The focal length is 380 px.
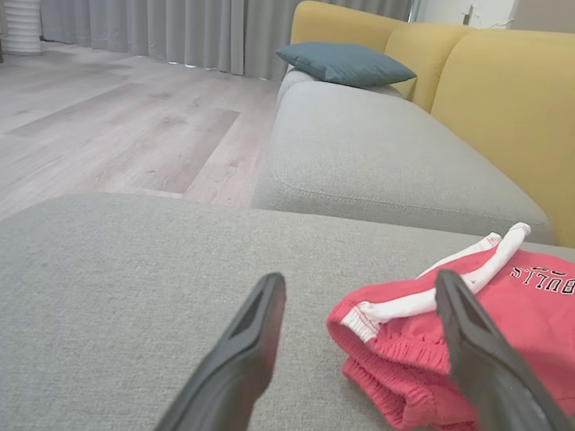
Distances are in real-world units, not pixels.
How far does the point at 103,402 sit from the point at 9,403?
47mm

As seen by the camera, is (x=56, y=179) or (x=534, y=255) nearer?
(x=534, y=255)

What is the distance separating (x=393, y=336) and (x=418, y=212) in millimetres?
440

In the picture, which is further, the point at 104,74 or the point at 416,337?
the point at 104,74

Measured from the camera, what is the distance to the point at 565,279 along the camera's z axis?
1.024 ft

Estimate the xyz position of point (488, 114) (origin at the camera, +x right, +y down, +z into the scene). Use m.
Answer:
(0.586, -0.302, 1.062)

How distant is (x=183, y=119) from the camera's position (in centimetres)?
210.0

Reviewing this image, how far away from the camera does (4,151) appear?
1.451m

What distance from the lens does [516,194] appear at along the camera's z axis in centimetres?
70.8

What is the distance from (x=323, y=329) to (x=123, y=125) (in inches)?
72.23

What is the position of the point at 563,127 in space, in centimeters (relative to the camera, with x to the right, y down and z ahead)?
(57.3, -18.9, 72.2)

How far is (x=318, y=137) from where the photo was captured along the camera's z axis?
80.7 cm

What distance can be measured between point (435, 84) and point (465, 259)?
143.6 centimetres

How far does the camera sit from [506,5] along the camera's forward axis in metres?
1.645

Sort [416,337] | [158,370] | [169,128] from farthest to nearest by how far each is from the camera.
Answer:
[169,128], [158,370], [416,337]

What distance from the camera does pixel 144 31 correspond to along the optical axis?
3.588 m

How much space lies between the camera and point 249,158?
1.706m

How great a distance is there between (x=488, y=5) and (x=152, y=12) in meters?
2.754

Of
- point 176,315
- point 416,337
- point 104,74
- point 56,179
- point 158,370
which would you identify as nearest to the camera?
point 416,337

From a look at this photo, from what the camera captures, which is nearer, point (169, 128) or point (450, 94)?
point (450, 94)

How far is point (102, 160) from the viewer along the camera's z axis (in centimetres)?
148.6

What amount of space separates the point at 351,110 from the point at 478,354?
1.079m

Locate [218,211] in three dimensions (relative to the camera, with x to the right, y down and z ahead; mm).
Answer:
(-76, -3, 453)
